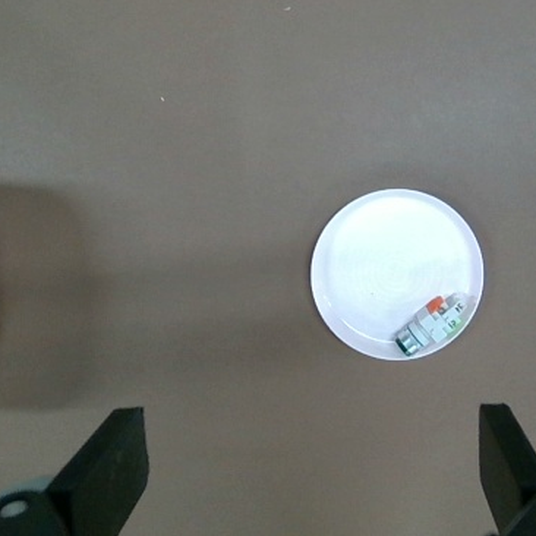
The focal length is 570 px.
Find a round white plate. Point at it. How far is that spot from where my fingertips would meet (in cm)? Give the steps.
Where the fingertips would meet: at (312, 416), depth ≈ 16.4 cm
Round white plate: at (397, 251), depth ≈ 61.6 cm
Forward = object depth - fingertip depth = 61.6 - 16.4 = 45.2 cm
Right of the fingertips ≈ 6.2 cm
Down from the fingertips ≈ -1.5 cm
Total distance = √(forward² + right² + down²) = √(45.2² + 6.2² + (-1.5)²) = 45.6 cm
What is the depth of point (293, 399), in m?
0.632
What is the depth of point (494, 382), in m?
0.626
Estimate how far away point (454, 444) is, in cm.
63.1
